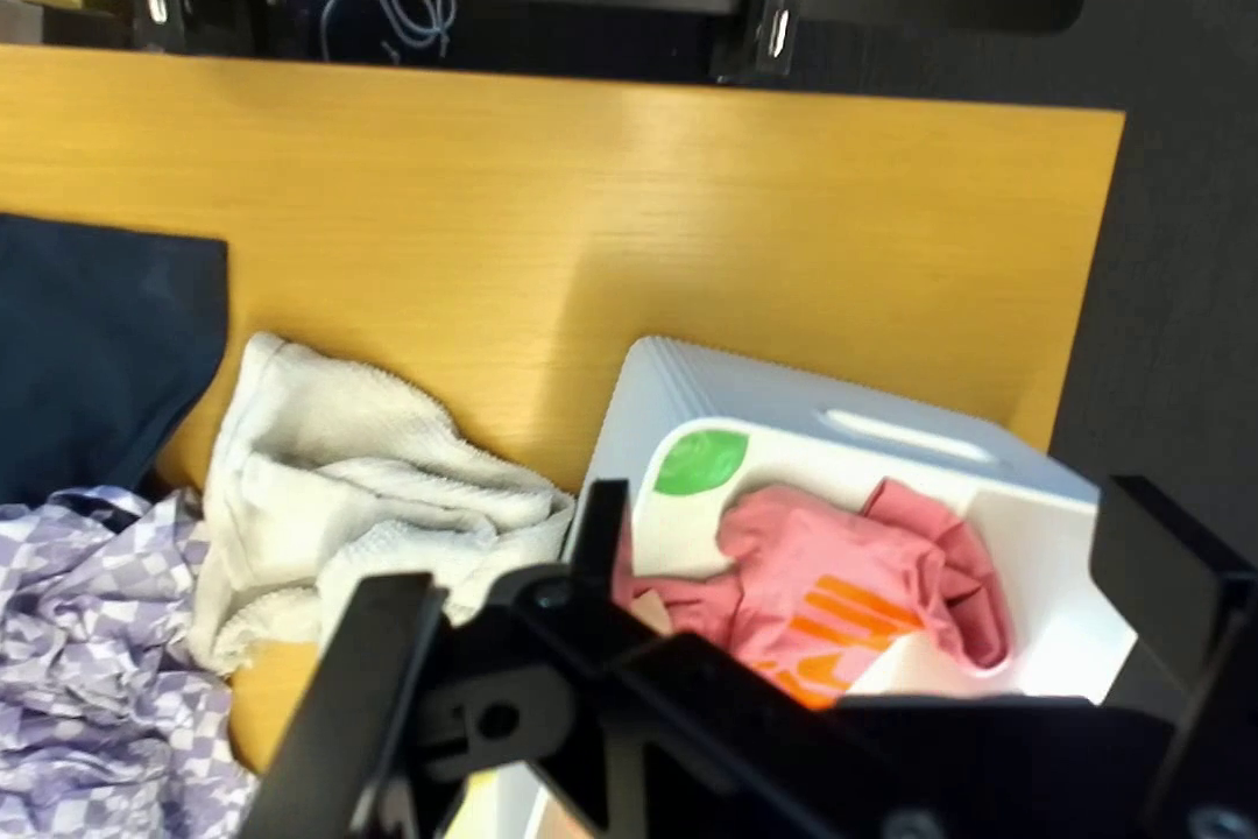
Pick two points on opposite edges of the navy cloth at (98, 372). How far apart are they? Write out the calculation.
Real size ≈ 13.8 cm
Edge pixels: (98, 228), (98, 484)
Apparent size = 484 - 228 = 256 px
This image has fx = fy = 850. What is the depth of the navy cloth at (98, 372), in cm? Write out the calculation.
Depth = focal length · real size / apparent size = 850 · 13.8 / 256 = 45.8 cm
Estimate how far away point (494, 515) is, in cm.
48.9
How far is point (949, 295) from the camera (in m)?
0.529
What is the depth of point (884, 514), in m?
0.558
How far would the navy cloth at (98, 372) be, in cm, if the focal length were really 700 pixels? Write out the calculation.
Depth = focal length · real size / apparent size = 700 · 13.8 / 256 = 37.7 cm
